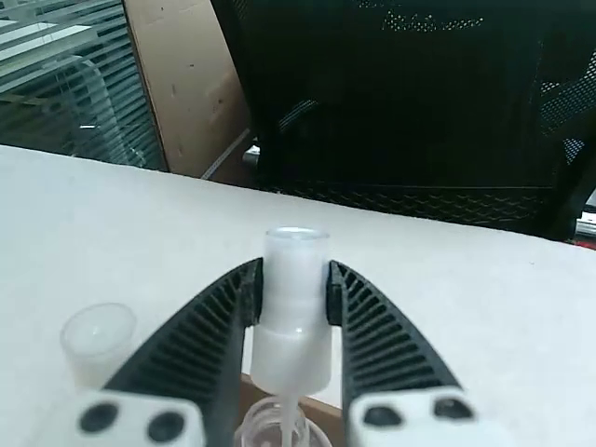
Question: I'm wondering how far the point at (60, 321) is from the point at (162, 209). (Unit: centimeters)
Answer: Straight line: 17.6 cm.

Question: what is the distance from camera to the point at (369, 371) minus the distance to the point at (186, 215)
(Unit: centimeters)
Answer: Around -40.7 cm, I think.

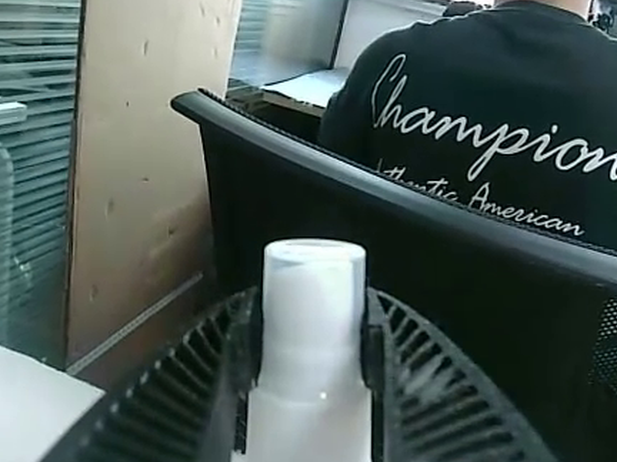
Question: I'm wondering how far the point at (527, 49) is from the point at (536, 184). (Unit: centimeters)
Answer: Straight line: 13.4 cm.

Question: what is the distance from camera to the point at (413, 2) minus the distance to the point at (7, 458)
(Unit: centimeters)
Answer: Around 161.1 cm, I think.

